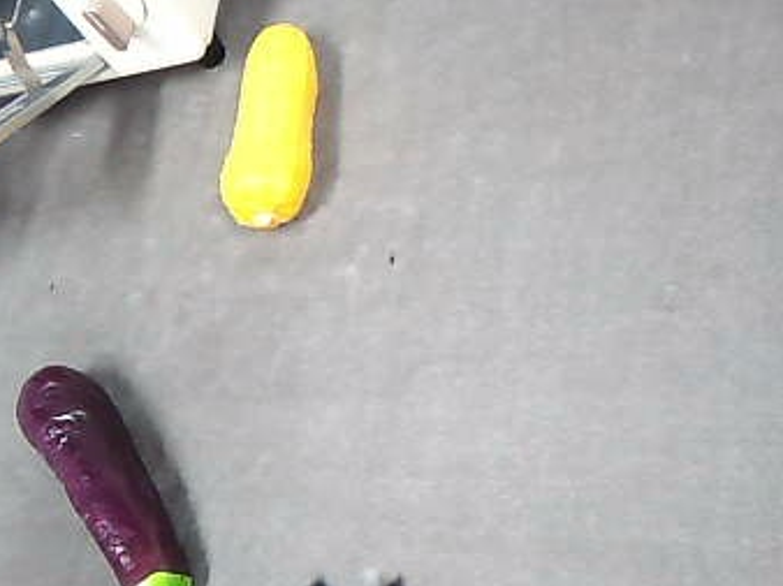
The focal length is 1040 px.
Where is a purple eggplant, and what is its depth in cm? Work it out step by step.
Position in the image: (70, 418)
Edge pixels: (83, 524), (152, 480)
Apparent size = sqrt((152 - 83)^2 + (524 - 480)^2) = 82 px
Actual size: about 3.8 cm
Depth = focal length * actual size / apparent size = 1040 * 3.8 / 82 = 48.2 cm
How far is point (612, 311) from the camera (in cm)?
47.1
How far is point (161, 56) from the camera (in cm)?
60.5
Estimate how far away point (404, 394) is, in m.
0.495
